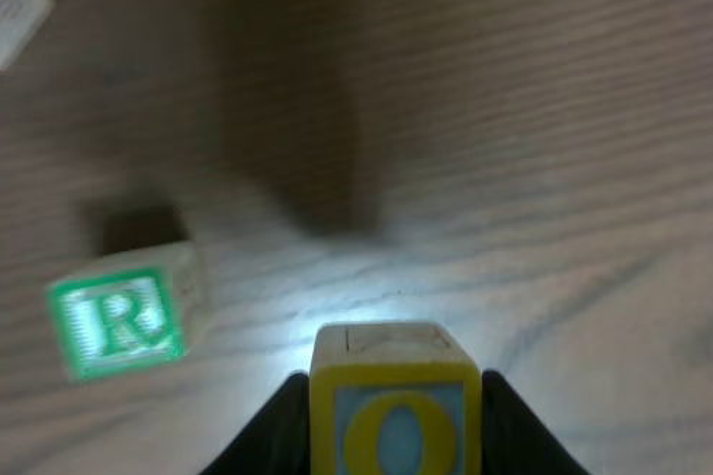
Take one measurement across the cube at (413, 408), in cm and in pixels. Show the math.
Actual size ≈ 2.8 cm
Edge pixels: (311, 408), (479, 408)
Size in the image = 479 − 311 = 168 px
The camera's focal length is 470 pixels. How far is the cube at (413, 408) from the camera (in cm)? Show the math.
Distance from the camera = focal length × actual size / size in the image = 470 × 2.8 / 168 = 7.8 cm
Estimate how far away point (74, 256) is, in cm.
15.0
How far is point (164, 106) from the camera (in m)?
0.145
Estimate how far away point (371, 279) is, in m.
0.164
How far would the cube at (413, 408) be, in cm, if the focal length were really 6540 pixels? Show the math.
Distance from the camera = focal length × actual size / size in the image = 6540 × 2.8 / 168 = 109.0 cm
